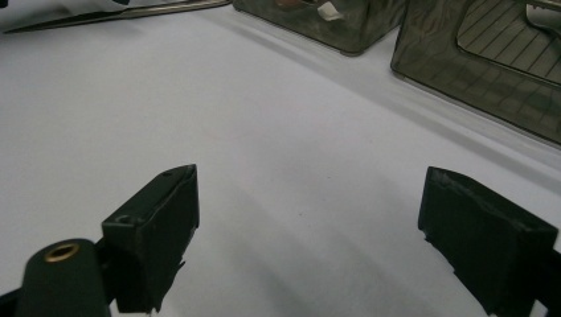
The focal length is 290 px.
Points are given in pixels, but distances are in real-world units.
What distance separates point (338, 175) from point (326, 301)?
0.062 m

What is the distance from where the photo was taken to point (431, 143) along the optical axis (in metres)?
0.159

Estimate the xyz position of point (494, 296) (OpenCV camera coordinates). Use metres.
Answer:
(0.051, 0.033, 0.068)

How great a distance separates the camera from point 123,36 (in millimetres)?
267

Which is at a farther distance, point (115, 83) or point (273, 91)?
point (115, 83)

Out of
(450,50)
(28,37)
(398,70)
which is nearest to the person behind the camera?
(450,50)

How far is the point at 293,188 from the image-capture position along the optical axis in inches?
5.87

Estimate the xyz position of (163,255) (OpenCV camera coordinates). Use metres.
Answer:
(-0.029, 0.024, 0.072)

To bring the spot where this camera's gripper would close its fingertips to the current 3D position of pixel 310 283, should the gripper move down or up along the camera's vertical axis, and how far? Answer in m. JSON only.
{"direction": "down", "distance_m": 0.044}

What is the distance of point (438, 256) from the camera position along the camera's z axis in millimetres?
122

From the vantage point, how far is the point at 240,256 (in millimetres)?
129

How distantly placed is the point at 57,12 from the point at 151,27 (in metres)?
0.102

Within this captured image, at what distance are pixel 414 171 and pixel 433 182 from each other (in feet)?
0.207

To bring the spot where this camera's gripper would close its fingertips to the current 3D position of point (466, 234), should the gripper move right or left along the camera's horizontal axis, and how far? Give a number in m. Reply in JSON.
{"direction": "right", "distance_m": 0.041}

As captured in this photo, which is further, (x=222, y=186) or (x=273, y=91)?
(x=273, y=91)

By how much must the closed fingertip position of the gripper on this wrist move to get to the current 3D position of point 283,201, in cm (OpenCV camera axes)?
(-0.7, 1.3, 3.2)

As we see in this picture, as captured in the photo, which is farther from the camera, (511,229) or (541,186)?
(541,186)

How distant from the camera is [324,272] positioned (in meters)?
0.122

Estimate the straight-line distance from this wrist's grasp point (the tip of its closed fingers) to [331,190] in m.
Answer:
0.039

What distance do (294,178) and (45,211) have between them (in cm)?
13.5

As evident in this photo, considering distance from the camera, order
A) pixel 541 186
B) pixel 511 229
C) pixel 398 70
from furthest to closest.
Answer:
1. pixel 398 70
2. pixel 541 186
3. pixel 511 229

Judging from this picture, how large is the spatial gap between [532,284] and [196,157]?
150 mm

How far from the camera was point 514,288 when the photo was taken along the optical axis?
65 mm

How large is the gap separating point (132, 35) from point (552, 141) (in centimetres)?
32.2

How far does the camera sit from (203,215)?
0.144m

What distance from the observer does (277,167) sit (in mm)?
158

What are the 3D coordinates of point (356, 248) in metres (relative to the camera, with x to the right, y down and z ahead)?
(0.034, 0.040, 0.127)
